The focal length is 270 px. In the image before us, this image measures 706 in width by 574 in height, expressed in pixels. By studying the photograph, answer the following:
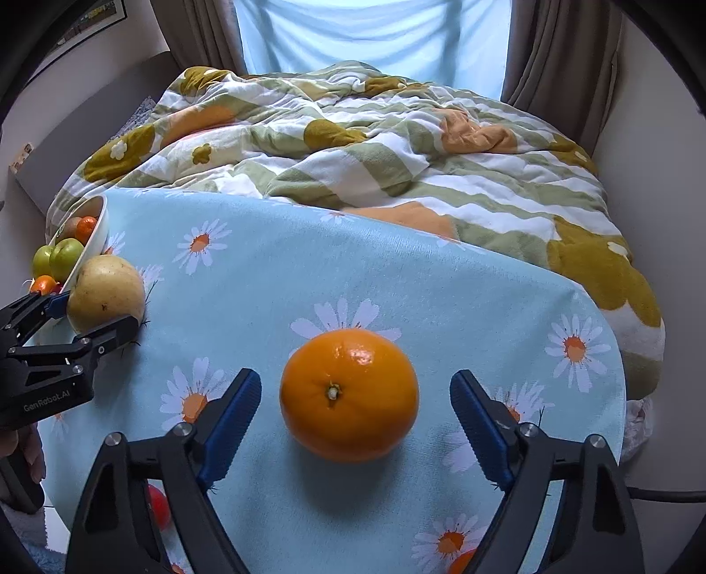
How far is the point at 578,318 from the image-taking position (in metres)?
0.14

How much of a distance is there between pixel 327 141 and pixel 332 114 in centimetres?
25.3

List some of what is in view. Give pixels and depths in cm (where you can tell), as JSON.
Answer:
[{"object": "small orange", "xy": [461, 564]}, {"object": "small red fruit", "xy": [155, 506]}, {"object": "big orange", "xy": [349, 394], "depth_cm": 9.0}, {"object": "rumpled flowered quilt", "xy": [353, 146], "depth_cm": 41.5}]

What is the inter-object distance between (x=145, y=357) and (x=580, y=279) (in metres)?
0.47

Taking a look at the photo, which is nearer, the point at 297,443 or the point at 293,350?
the point at 297,443

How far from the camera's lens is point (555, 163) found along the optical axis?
487 millimetres

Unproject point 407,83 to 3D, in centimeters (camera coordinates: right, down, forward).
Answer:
(19.9, -79.7, 73.8)

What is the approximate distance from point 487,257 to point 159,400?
0.24 metres

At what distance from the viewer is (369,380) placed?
9.2 cm

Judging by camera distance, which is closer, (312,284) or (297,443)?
(297,443)

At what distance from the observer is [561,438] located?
0.354 ft

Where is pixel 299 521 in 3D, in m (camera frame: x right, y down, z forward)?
(-0.028, 0.113, 0.104)

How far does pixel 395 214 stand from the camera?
39.6 cm

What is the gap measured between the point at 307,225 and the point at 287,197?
0.24m

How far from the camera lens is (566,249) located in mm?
302

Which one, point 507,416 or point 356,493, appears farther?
point 356,493

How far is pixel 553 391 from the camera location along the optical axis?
12.3cm

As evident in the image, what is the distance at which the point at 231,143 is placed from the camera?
54.6 centimetres
